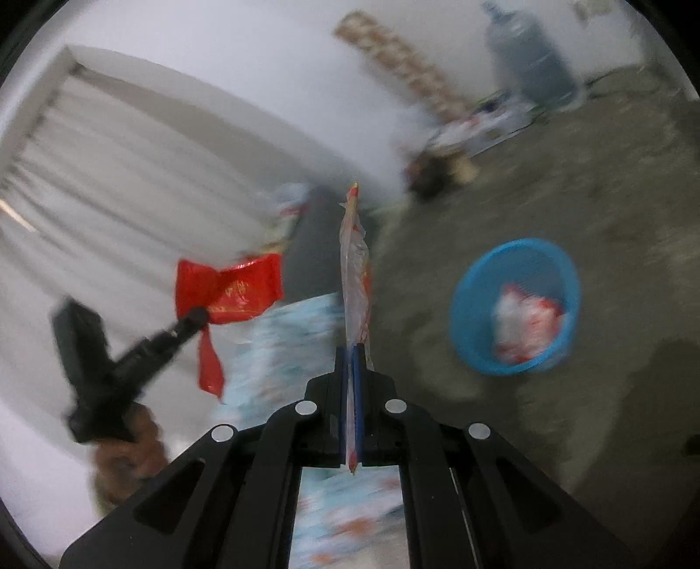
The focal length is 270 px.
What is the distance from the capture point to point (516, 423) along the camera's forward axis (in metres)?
0.457

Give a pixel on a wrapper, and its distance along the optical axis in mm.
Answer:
(525, 324), 486 mm

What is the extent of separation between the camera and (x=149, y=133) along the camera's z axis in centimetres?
99.2

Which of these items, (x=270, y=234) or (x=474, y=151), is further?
(x=270, y=234)

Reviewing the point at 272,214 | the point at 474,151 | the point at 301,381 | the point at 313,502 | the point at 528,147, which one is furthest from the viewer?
the point at 272,214

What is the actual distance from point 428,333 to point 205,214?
1202mm

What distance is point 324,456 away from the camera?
0.220ft

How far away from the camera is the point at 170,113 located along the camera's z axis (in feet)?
3.326

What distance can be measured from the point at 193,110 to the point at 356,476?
5.523ft

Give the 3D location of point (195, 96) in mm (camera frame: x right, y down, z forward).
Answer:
(-751, -957, 923)

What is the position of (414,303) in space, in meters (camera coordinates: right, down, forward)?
(0.238, 0.048, 0.936)

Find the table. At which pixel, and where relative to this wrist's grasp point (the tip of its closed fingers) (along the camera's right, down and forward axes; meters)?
(285, 350), offset (-0.120, 0.081, 0.376)

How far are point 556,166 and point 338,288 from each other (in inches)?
40.65

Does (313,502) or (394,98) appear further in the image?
(394,98)

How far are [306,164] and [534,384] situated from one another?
4.451 feet

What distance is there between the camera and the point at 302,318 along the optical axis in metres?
0.707

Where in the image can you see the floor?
(613,184)

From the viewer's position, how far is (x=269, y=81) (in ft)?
2.978

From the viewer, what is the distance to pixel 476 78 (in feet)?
2.701

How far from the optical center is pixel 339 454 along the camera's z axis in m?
0.067
